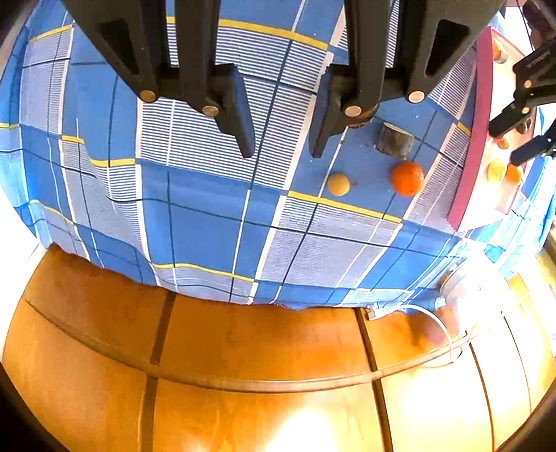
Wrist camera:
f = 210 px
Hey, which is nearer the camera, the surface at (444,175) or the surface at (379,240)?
the surface at (444,175)
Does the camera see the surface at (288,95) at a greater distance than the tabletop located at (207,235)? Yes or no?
no
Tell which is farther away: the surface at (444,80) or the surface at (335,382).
the surface at (335,382)
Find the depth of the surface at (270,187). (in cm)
23.0 centimeters
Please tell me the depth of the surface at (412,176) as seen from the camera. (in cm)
19.8 centimeters
